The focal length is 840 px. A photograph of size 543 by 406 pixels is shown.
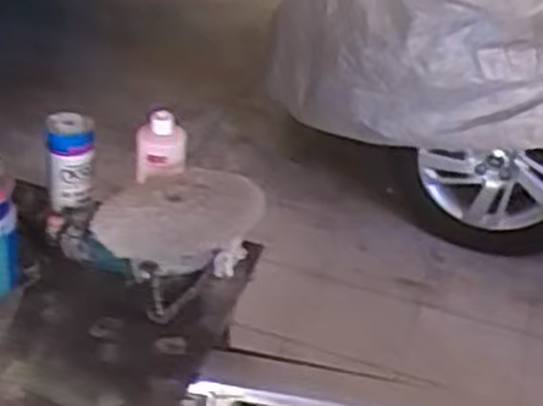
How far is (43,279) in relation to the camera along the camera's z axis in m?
1.46

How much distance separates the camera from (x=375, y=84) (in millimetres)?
2480

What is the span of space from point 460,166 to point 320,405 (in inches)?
56.01

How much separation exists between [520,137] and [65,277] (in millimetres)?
1588

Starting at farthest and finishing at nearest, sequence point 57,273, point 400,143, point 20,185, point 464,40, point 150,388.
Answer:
point 400,143 → point 464,40 → point 20,185 → point 57,273 → point 150,388

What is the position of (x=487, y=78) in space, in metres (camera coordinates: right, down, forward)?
(0.607, -0.350, 2.415)

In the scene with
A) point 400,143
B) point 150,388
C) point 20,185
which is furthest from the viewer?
point 400,143

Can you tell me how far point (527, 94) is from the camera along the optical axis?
2.45m

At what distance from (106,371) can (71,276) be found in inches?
10.46

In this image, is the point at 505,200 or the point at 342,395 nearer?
the point at 342,395

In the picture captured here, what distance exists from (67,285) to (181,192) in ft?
1.03

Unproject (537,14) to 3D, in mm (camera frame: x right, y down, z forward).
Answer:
(722, -514, 2344)

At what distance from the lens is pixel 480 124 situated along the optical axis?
250.1 cm

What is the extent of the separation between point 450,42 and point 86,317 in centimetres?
139.5

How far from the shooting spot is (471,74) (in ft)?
7.87

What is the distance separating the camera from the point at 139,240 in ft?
4.01

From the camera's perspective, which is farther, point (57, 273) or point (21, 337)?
point (57, 273)

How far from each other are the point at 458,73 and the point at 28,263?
1420 millimetres

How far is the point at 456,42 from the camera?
7.687 ft

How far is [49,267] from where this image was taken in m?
1.47

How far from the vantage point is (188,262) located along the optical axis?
1.29 meters

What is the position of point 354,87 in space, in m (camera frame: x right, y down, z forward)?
(0.246, -0.346, 2.532)
